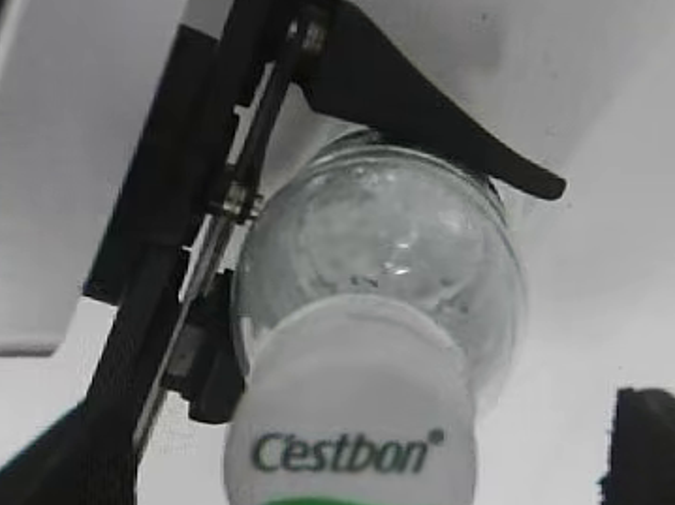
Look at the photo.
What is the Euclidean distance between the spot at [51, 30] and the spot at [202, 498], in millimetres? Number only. 211
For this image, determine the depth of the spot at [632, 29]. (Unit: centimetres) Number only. 25.9
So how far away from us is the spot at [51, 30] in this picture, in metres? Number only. 0.125
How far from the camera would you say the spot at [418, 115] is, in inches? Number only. 8.0
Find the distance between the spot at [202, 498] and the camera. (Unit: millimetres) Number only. 305
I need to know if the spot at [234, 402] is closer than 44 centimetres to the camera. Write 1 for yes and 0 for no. 1
